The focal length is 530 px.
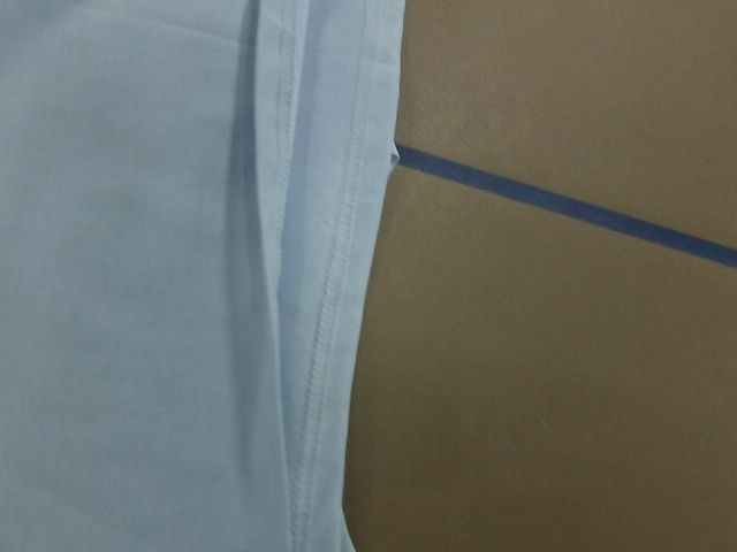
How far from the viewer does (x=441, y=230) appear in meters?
0.236

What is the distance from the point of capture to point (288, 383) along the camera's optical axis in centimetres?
20.1

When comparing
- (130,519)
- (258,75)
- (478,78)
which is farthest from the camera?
(478,78)

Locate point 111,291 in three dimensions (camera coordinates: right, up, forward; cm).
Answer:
(-9.5, -0.6, 19.6)

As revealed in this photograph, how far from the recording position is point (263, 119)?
0.229 meters

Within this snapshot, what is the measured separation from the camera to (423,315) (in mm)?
224

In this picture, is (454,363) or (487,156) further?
(487,156)

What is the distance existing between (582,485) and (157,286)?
0.616ft

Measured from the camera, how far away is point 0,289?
18.8cm

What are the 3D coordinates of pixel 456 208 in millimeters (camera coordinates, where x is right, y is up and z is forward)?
(39, 30, 241)

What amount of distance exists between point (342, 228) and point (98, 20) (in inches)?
5.36

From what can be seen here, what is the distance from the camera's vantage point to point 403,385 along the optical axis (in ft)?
0.702

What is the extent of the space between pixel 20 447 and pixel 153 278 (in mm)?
71

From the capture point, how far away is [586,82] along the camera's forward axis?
27.9 centimetres

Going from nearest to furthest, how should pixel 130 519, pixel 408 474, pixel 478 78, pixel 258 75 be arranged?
pixel 130 519
pixel 408 474
pixel 258 75
pixel 478 78

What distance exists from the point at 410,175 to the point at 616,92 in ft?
0.427

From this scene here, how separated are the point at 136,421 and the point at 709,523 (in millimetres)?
238

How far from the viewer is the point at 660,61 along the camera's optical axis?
0.969ft

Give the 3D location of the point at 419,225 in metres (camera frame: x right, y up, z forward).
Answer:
(0.022, 0.021, 0.234)

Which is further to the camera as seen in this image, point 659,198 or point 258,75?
point 659,198

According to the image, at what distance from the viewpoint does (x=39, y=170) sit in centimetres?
20.2

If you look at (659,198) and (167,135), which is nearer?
(167,135)

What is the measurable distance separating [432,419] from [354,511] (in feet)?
0.150
